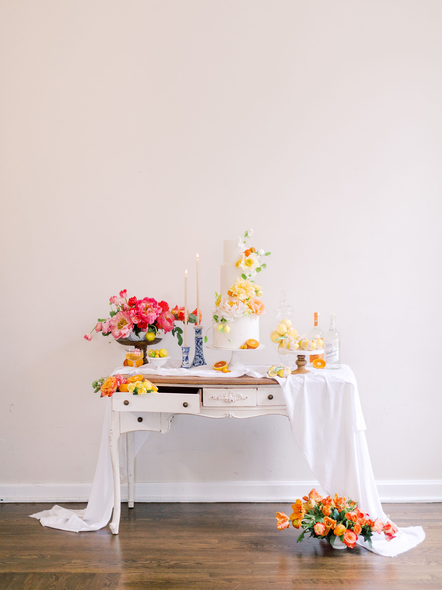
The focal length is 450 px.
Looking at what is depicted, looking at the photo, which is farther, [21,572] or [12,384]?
[12,384]

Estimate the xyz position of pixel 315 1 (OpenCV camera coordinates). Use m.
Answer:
(0.53, -1.65, 2.53)

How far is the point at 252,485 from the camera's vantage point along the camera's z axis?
2.54 m

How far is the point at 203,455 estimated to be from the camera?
8.46 feet

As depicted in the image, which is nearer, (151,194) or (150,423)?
(150,423)

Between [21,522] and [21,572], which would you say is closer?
[21,572]

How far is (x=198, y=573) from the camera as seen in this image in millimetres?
1874

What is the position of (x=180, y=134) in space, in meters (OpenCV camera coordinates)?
(-0.23, -0.92, 2.57)

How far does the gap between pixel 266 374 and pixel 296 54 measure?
180 centimetres

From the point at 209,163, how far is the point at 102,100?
72cm

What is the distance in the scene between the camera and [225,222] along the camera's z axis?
2576 mm

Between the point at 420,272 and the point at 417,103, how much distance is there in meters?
0.95

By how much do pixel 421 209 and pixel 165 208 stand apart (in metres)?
1.45

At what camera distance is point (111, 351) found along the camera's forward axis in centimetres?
261

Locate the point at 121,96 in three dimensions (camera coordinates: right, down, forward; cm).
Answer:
(-57, -114, 258)

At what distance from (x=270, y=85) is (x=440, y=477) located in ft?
7.99

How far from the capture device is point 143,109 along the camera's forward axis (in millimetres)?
2578

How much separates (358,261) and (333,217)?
11.2 inches

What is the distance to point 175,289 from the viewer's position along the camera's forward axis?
102 inches

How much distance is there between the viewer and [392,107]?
2.54m

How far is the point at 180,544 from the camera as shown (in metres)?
2.10
